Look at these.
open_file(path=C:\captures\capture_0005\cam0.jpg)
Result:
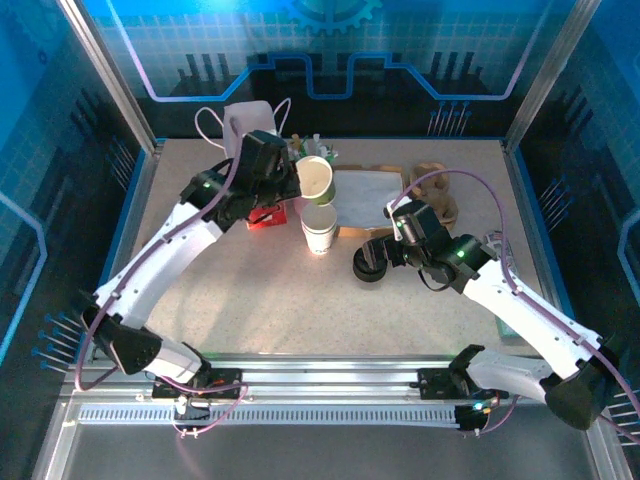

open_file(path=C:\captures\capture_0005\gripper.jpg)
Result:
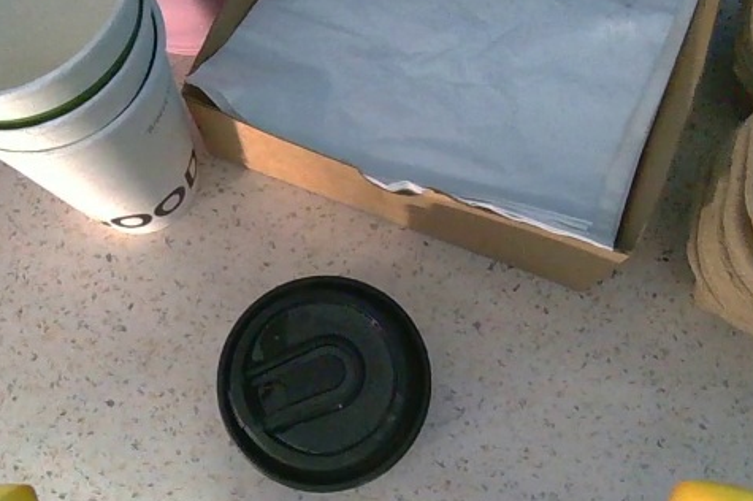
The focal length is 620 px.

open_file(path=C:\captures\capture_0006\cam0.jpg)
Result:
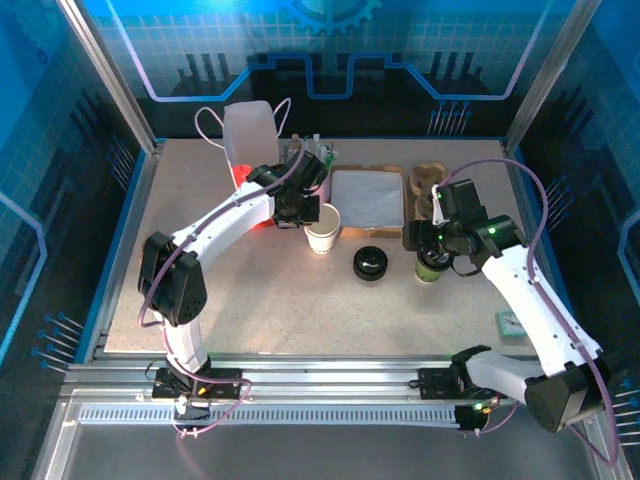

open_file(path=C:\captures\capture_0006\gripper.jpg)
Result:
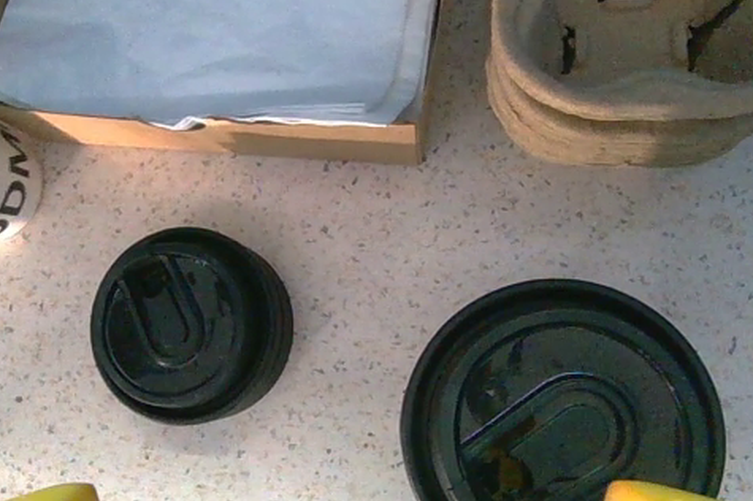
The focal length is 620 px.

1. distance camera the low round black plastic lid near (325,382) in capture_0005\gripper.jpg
around 24.9 centimeters
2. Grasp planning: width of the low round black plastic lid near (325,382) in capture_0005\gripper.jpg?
around 8.7 centimeters
